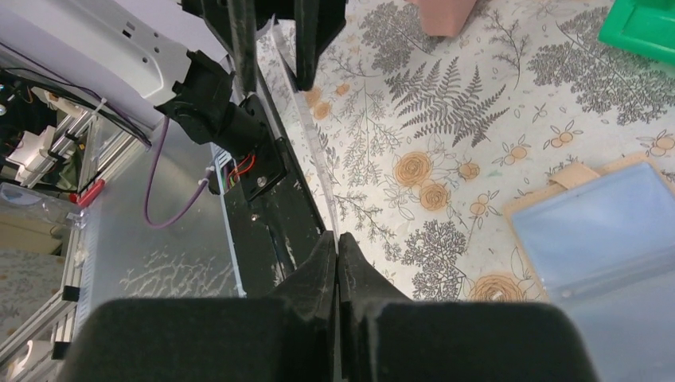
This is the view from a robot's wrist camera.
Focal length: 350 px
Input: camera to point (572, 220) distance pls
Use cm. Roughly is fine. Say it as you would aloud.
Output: twenty-five centimetres
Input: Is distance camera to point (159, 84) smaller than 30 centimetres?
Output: no
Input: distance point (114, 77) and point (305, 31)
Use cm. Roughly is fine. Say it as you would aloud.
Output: seventy-one centimetres
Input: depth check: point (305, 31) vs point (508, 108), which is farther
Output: point (508, 108)
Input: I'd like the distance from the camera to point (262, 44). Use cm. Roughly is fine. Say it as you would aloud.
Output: sixty-five centimetres
